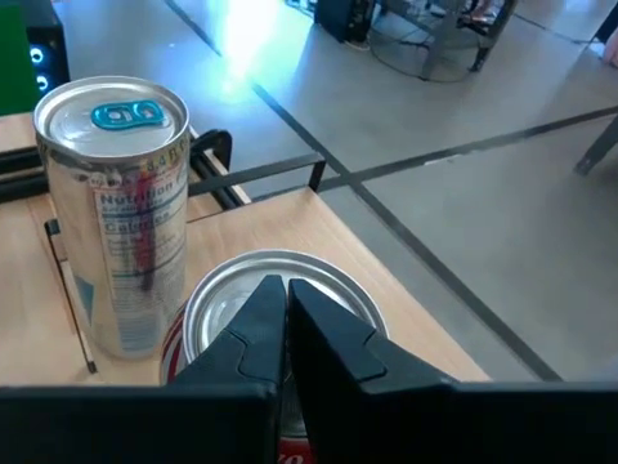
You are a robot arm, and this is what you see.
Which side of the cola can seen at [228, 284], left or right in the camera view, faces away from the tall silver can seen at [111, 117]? Right
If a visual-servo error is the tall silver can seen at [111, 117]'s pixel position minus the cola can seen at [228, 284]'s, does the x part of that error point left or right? Left
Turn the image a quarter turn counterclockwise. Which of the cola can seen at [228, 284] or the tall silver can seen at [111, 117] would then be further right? The cola can
